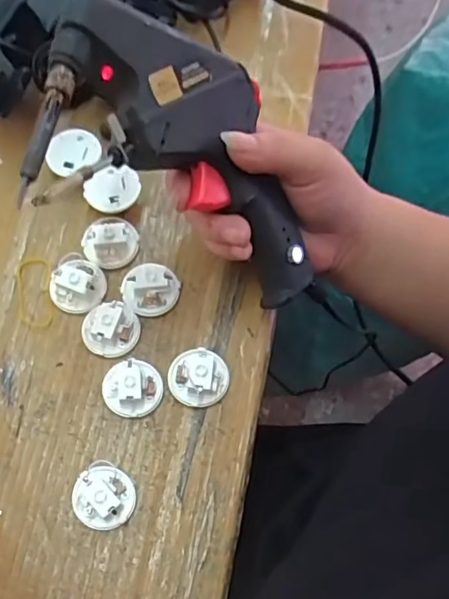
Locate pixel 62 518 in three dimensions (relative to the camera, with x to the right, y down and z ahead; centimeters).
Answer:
(-9.9, 13.4, 28.4)

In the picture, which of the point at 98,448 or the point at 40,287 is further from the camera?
the point at 40,287

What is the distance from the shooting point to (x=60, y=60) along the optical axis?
0.861ft

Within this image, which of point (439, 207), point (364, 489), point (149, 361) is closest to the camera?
point (364, 489)

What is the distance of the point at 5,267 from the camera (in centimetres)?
36.4

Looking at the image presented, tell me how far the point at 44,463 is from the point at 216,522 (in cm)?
11.5

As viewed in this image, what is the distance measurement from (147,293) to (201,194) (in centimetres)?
7.9

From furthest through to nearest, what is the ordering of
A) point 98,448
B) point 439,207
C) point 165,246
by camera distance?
point 439,207 > point 165,246 > point 98,448

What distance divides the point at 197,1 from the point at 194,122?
204 mm

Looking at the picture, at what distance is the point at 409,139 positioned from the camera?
0.735 meters

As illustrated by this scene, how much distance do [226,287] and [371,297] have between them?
0.323 feet

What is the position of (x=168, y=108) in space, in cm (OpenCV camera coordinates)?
(-3.2, -8.9, 29.1)

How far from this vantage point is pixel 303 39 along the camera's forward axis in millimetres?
472

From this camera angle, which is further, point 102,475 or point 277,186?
point 277,186

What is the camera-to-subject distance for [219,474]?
1.013 feet

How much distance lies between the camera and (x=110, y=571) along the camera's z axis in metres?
0.272

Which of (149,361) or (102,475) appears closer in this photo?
(102,475)

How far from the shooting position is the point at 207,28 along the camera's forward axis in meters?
0.460

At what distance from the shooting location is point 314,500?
242mm

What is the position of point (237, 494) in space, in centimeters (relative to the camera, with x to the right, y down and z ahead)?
(0.8, 12.1, 30.4)

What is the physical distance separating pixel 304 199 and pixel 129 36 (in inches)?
4.93

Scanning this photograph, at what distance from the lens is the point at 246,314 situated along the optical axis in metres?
0.362

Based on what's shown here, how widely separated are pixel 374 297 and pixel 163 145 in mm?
181
